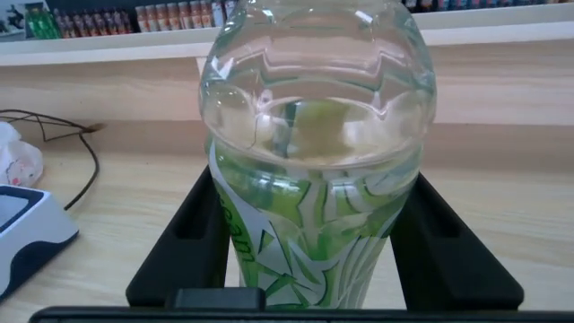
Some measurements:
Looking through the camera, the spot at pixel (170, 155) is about 52.7 cm away.
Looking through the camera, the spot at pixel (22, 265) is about 31.2 cm away.
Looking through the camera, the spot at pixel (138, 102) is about 62.9 cm away.
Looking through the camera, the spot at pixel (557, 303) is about 25.1 cm away.
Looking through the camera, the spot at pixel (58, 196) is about 46.0 cm away.
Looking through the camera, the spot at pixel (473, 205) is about 34.6 cm away.
